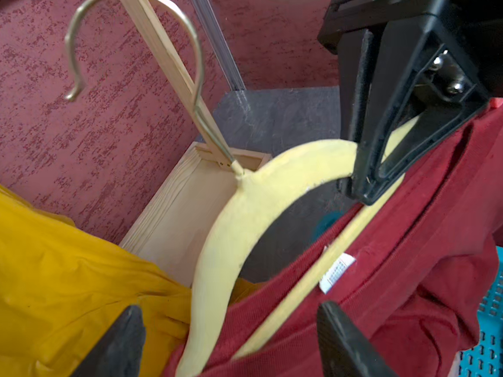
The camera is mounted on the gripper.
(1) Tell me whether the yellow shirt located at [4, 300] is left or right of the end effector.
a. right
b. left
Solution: b
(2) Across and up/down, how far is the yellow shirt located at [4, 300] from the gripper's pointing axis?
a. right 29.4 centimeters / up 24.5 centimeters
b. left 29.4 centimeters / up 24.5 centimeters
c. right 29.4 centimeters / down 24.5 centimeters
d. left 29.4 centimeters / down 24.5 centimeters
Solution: d
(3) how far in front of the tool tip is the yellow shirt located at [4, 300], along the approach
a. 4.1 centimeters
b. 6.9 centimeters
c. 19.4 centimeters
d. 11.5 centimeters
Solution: c
